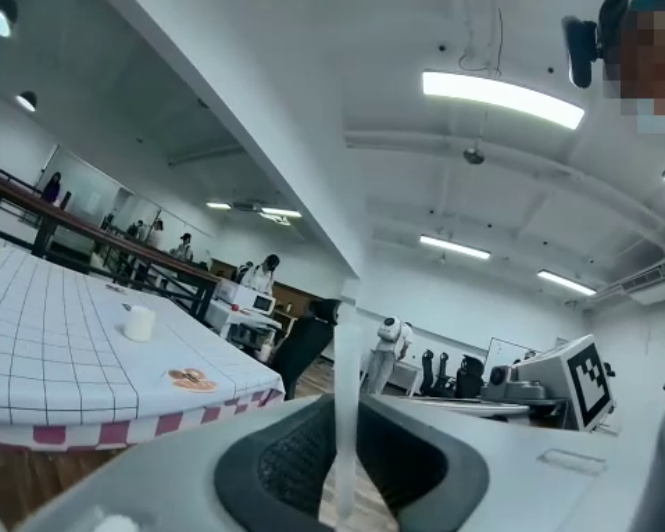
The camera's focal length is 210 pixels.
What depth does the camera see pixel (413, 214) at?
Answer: about 3.790 metres
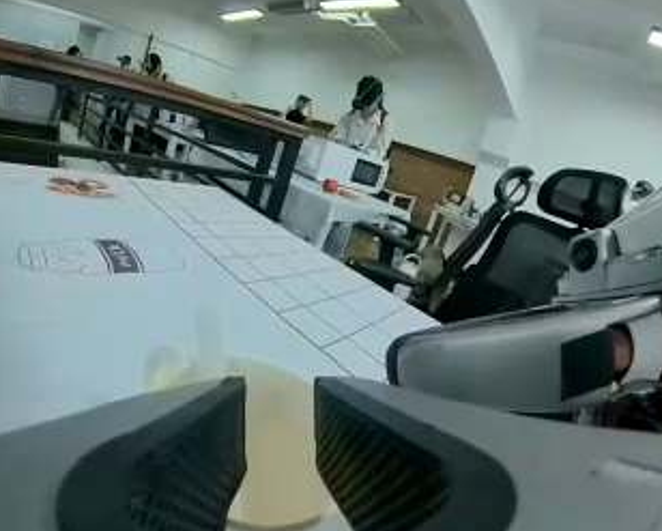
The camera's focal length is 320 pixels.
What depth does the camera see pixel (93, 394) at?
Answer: about 0.175 metres
